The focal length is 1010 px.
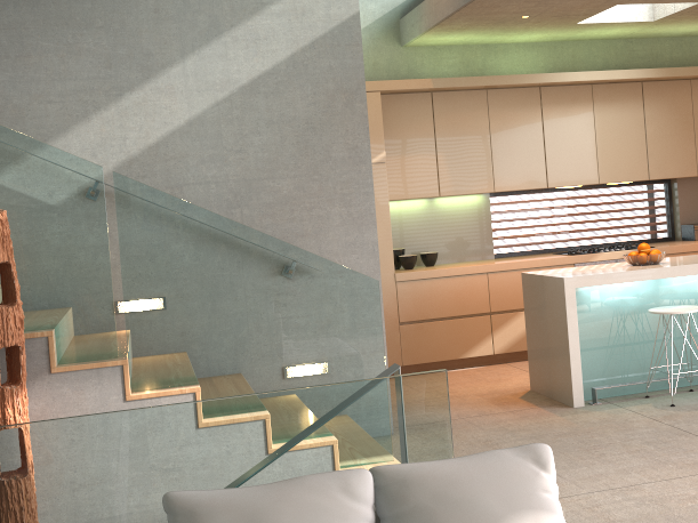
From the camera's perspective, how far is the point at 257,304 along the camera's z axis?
16.8 feet

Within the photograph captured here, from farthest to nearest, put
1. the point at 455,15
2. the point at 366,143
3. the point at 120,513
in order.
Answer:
the point at 455,15 → the point at 366,143 → the point at 120,513

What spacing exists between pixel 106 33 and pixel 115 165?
800 millimetres

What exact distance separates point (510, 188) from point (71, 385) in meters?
5.25

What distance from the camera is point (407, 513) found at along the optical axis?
95.0 inches

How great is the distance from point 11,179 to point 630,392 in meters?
4.47

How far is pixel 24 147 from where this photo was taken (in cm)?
487

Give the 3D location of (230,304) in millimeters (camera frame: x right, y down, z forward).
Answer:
(-585, 210, 5083)

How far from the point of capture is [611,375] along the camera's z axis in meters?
7.14

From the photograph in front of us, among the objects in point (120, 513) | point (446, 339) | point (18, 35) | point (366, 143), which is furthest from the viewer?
point (446, 339)

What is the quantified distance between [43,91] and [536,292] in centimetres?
365

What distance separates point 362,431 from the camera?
306 centimetres

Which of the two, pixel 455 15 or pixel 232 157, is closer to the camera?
pixel 232 157

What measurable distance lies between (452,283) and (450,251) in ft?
2.29

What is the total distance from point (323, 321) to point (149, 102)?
6.59ft

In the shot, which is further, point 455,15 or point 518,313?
point 518,313

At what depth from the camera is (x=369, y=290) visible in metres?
5.22

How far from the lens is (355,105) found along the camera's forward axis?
653 cm

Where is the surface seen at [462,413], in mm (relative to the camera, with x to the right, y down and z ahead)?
(792, 1062, 7065)

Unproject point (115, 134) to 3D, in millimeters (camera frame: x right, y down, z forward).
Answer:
(-1413, -779, 6236)

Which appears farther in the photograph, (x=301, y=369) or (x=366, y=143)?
(x=366, y=143)

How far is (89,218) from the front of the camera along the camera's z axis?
494cm

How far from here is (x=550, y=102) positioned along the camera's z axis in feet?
30.2
